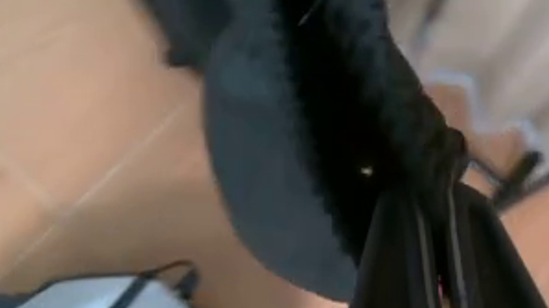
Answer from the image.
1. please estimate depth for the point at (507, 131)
135 centimeters
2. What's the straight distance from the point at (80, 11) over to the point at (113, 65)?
14 centimeters
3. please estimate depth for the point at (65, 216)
131 centimeters
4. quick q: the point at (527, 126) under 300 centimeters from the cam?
Yes
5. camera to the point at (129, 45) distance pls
142 centimeters
